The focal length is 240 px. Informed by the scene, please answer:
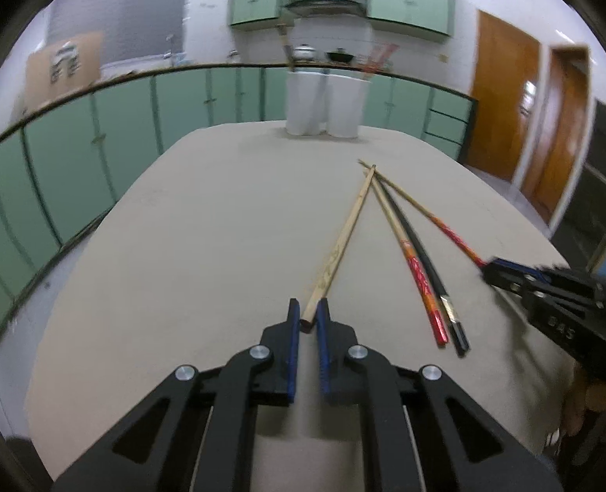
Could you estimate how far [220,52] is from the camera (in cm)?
190.1

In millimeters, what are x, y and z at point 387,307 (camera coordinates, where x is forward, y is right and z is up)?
(135, 50, -37)

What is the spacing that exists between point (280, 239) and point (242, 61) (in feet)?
10.463

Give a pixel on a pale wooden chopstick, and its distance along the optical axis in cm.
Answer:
(341, 242), 17.5 cm

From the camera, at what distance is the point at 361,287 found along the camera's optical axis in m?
0.147

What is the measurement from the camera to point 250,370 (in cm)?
6.5

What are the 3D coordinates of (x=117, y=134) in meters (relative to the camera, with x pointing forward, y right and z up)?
(0.941, -1.050, 0.633)

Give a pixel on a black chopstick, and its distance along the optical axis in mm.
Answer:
(420, 242), 178 mm

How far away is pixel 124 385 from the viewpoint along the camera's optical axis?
3.27 inches

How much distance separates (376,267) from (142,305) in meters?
0.159

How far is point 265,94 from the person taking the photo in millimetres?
2167

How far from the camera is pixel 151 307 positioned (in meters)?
0.124

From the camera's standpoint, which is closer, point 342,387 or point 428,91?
point 342,387

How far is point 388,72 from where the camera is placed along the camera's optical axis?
1710 mm

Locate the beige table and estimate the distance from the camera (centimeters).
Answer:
(169, 226), 18.7 centimeters

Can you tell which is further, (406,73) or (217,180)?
(406,73)

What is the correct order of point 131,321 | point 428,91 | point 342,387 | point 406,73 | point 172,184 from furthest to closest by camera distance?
point 406,73 → point 428,91 → point 172,184 → point 131,321 → point 342,387

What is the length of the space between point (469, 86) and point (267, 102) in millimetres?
2268

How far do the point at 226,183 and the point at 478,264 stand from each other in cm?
26.2

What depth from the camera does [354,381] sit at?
0.064m
